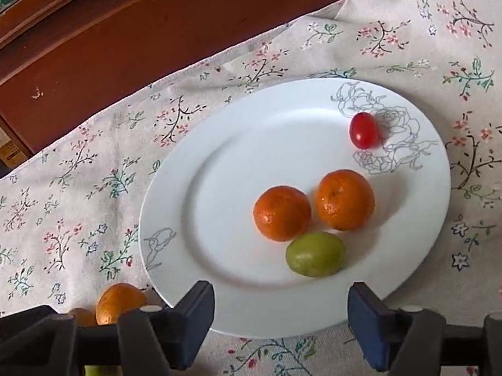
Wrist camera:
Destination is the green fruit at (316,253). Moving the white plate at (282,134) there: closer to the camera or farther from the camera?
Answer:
closer
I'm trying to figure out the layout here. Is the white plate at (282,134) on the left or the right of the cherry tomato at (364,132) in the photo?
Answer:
left
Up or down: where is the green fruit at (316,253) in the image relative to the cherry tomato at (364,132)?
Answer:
down
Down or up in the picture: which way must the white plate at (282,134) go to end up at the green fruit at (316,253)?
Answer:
down
